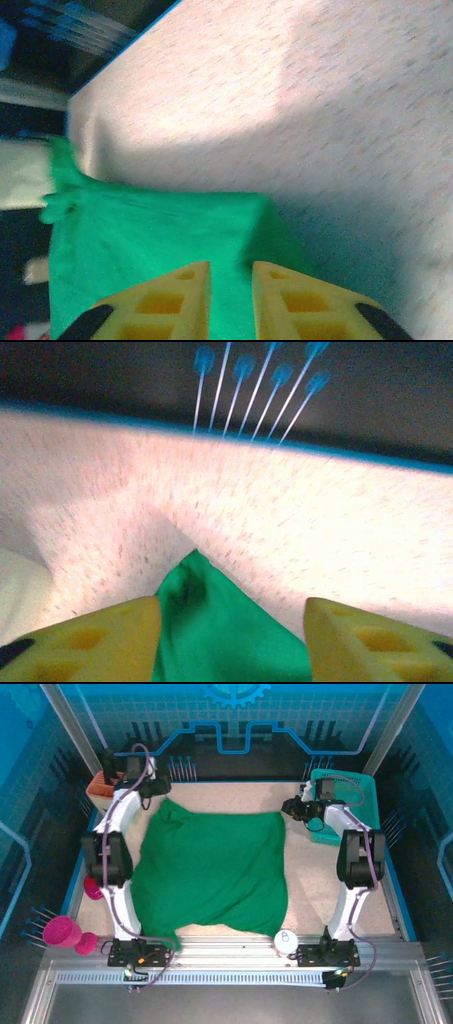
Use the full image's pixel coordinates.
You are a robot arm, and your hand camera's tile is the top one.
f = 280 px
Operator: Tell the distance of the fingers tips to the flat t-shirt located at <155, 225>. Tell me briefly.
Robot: It measures 0.219 m.
